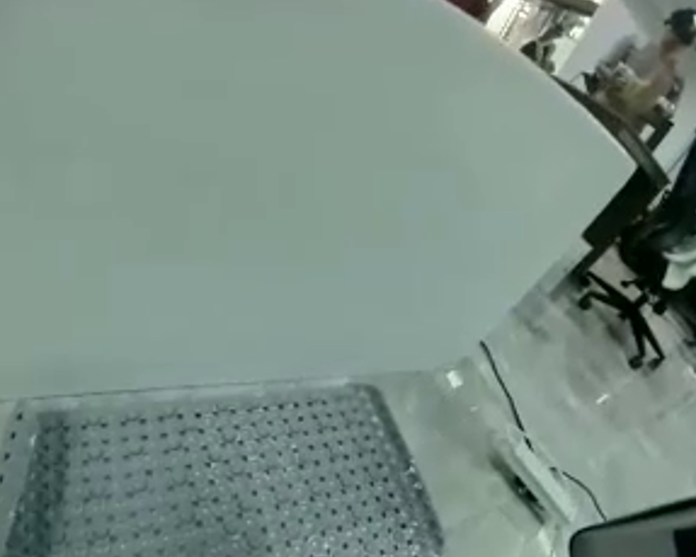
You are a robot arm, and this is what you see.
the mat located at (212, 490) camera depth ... 40.8 centimeters
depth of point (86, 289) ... 34.4 centimeters
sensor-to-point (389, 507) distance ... 49.6 centimeters
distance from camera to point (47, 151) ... 25.1 centimeters
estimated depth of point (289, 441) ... 51.6 centimeters
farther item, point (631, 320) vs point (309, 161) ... point (631, 320)
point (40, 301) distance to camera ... 32.4 centimeters
